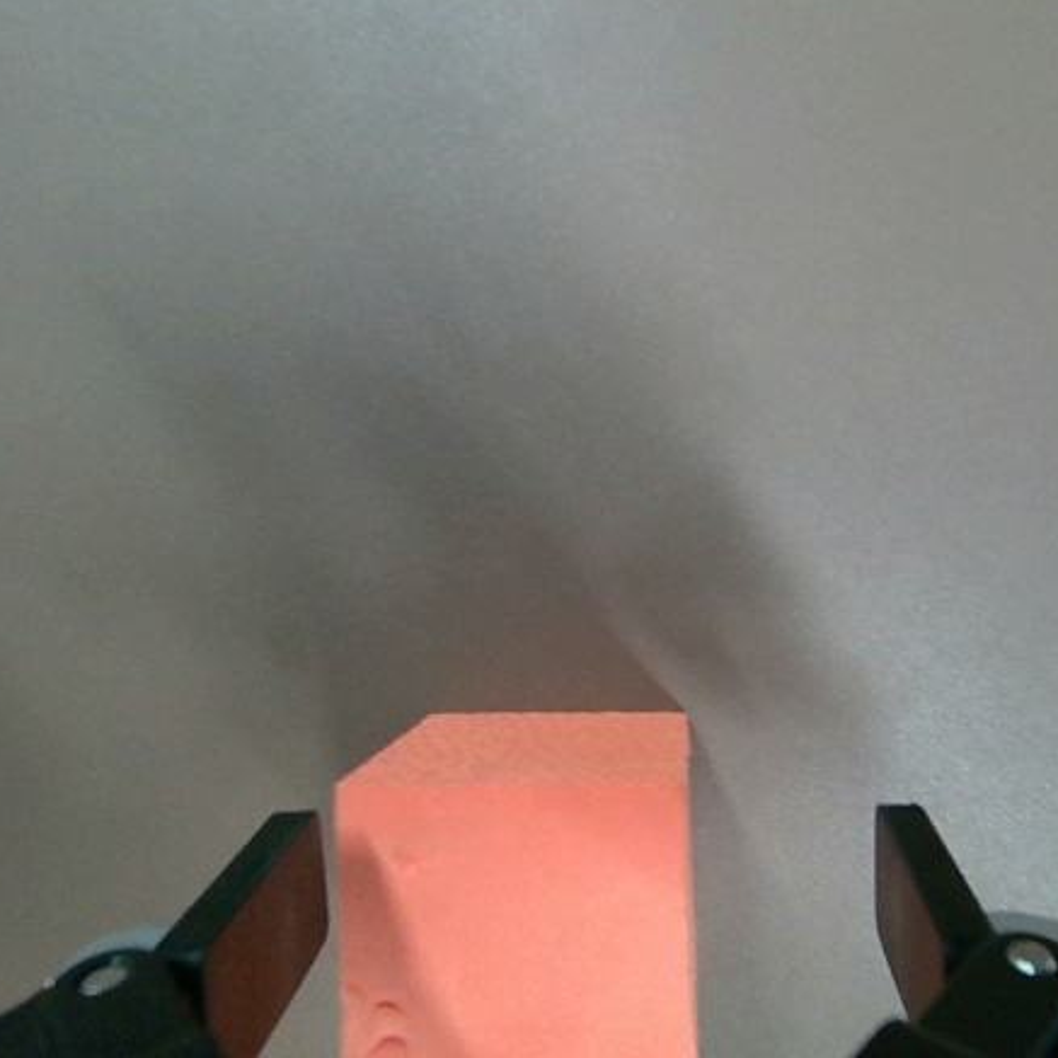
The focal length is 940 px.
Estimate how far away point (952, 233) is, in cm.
21.7
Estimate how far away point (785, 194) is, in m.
0.219
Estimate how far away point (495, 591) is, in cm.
21.5
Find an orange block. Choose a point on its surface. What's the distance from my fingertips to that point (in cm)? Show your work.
Where the fingertips would meet: at (602, 821), depth ≈ 16.4 cm
Orange block: at (516, 846), depth ≈ 15.8 cm
Forward = object depth - fingertip depth = 15.8 - 16.4 = -0.6 cm
Right of the fingertips ≈ -1.4 cm
Down from the fingertips ≈ 0.2 cm
Straight-line distance = √(forward² + right² + down²) = √((-0.6)² + (-1.4)² + 0.2²) = 1.5 cm
